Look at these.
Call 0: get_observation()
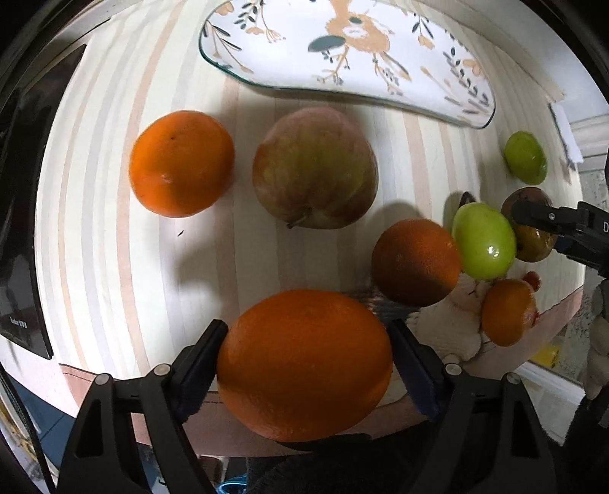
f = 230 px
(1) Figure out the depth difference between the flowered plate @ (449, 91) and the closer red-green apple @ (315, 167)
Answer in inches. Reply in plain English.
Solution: 2.4 inches farther.
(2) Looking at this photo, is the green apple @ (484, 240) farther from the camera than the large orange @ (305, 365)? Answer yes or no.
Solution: yes
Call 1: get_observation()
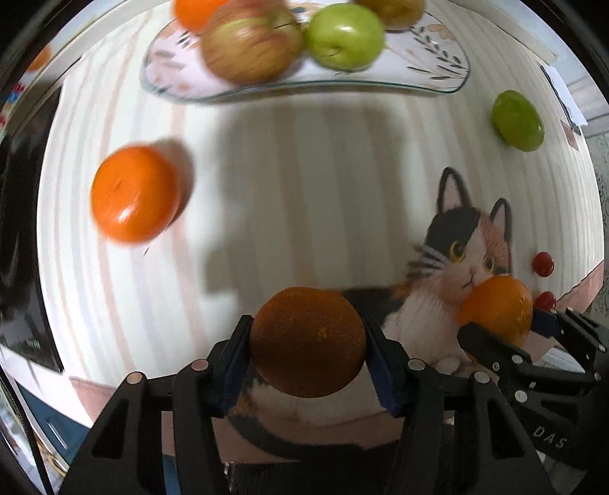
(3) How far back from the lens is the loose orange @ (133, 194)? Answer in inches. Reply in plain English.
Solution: It's 3.7 inches away.
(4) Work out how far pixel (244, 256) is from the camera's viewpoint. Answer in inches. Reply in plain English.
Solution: Pixel (244, 256) sits about 5.6 inches away.
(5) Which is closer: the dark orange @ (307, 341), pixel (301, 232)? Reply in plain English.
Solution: The closer one is the dark orange @ (307, 341).
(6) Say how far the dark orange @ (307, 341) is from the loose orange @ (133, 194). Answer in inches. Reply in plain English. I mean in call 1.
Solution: About 4.4 inches.
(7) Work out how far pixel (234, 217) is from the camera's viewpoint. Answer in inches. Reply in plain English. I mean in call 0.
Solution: Pixel (234, 217) sits about 5.6 inches away.
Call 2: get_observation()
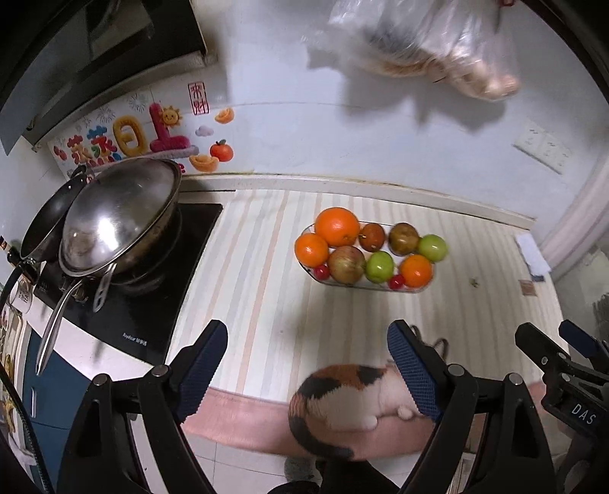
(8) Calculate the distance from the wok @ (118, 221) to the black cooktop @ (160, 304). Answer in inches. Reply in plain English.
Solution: Roughly 7.2 inches in a straight line.
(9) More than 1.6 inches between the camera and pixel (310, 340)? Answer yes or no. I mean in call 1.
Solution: yes
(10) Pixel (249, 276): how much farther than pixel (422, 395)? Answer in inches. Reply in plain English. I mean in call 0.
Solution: About 3.1 inches further away.
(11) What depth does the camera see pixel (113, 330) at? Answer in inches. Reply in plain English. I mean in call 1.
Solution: That's 5.5 inches.
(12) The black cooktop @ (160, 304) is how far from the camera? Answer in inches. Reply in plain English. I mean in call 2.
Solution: It's about 15.4 inches away.
